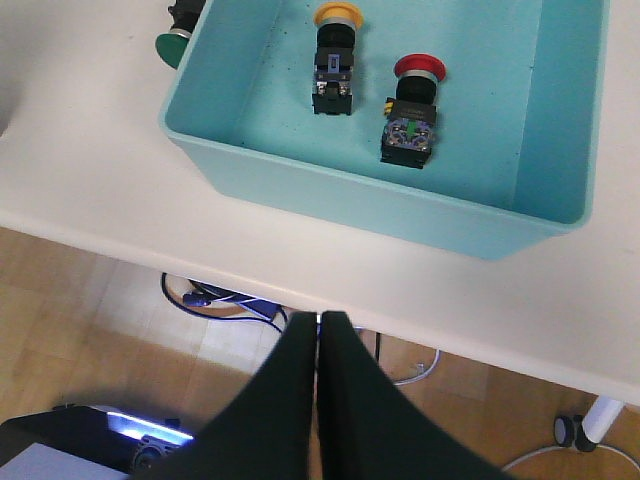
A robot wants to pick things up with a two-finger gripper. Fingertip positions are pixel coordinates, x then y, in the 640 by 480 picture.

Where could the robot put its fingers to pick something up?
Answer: [[368, 132], [444, 146]]

